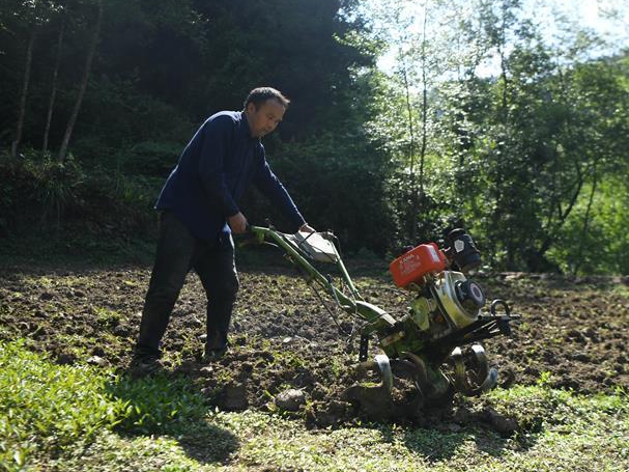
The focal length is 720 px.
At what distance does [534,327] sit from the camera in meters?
7.61

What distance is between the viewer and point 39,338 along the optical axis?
225 inches

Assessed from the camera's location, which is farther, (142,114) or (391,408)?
(142,114)

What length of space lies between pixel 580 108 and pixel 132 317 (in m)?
12.0

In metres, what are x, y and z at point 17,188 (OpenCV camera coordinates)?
(-4.42, -0.72, 11.02)

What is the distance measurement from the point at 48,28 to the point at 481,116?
8.68 metres

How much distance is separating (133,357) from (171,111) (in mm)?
11429

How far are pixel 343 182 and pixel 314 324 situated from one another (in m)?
6.74

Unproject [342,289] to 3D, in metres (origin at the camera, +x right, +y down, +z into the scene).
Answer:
(0.24, 0.45, 6.03)

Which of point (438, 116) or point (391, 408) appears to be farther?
point (438, 116)

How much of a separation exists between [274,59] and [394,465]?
46.2 ft

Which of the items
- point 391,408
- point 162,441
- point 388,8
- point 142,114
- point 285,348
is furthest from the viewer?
point 142,114

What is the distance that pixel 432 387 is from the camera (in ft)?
14.8

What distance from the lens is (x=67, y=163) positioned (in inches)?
465

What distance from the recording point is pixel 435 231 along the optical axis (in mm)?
13673

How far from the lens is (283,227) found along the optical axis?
528 inches

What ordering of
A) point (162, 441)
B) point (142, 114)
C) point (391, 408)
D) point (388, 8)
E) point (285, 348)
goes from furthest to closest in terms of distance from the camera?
point (142, 114) → point (388, 8) → point (285, 348) → point (391, 408) → point (162, 441)

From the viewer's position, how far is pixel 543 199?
14844mm

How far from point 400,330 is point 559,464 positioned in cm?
124

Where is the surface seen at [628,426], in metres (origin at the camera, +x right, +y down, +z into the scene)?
(2.07, 1.26, 4.62)

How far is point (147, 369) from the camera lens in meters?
4.91

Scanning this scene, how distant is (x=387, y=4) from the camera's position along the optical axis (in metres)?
12.3

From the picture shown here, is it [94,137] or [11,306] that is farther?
[94,137]
